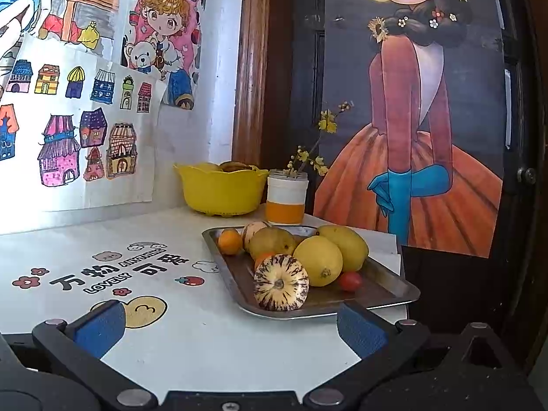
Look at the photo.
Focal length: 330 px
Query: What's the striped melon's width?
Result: The striped melon: about 4.6 centimetres.
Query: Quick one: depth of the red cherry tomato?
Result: The red cherry tomato sits about 32.8 centimetres away.
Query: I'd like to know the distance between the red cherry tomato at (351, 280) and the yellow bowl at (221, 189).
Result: It's about 35.2 centimetres.
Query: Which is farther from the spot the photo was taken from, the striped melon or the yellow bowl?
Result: I'd go with the yellow bowl.
